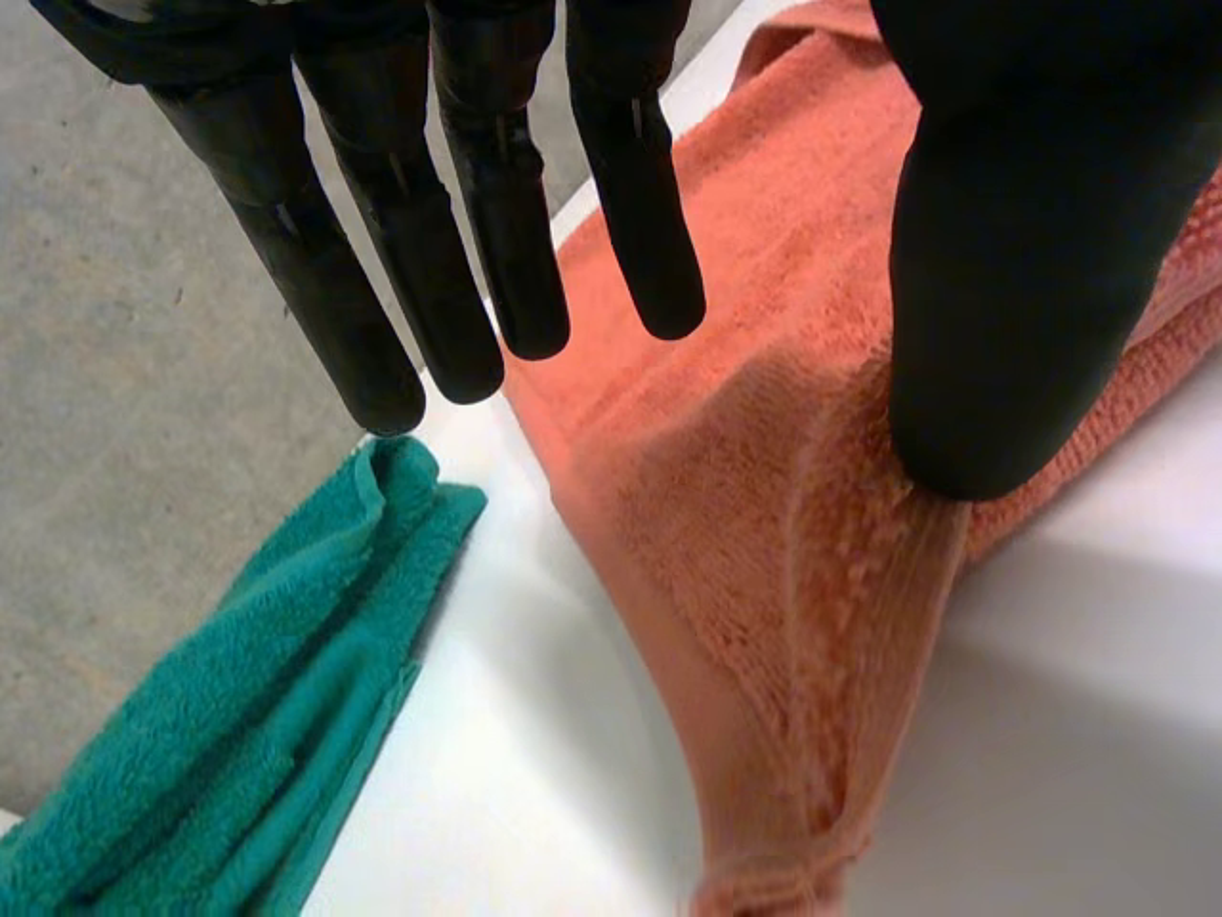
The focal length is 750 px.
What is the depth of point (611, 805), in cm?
14.4
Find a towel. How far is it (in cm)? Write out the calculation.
Position in the image: (210, 797)
Opposite edges: (177, 647), (352, 801)
Apparent span = √((352 − 177)² + (801 − 647)²) = 233 px
Actual span ≈ 6.8 cm
Distance from the camera = focal length × actual span ÷ apparent span = 750 × 6.8 ÷ 233 = 21.9 cm
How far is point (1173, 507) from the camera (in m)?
0.110
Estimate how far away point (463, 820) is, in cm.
17.0
